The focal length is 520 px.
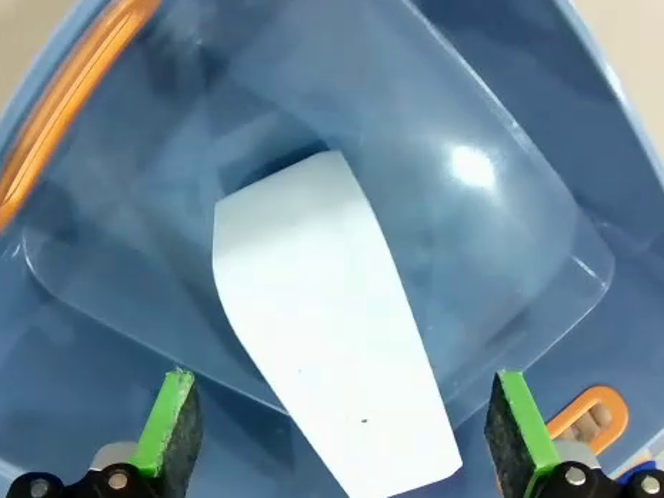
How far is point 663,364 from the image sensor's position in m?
0.22

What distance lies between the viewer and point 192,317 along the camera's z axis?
0.734ft

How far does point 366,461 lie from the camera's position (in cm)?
17.4

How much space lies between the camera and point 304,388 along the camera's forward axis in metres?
0.15

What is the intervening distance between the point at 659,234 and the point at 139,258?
8.06 inches

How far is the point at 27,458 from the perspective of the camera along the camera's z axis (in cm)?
13.6

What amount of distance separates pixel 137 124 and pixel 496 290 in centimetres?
18.3

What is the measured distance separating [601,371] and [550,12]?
0.21m

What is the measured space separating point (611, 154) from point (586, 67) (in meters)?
0.05

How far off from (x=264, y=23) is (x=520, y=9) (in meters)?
0.09

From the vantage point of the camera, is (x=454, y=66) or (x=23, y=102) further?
(x=454, y=66)

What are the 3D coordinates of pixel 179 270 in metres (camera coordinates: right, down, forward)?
(-0.064, 0.009, 0.211)

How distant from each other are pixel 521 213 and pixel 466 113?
0.195 ft

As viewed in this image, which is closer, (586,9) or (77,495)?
(77,495)

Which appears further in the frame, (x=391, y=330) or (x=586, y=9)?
(x=586, y=9)

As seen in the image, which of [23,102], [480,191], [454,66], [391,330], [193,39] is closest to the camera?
[23,102]

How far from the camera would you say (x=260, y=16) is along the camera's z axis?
0.556 ft

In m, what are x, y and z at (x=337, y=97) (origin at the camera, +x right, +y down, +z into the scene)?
(0.002, -0.057, 0.190)

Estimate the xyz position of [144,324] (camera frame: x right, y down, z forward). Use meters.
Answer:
(-0.084, 0.034, 0.220)

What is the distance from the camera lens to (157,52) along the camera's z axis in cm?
16.8

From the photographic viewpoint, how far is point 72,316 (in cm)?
20.3

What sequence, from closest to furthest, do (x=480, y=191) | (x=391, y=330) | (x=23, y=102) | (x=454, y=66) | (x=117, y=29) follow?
(x=23, y=102) < (x=117, y=29) < (x=391, y=330) < (x=454, y=66) < (x=480, y=191)

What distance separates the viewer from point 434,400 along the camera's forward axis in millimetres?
165
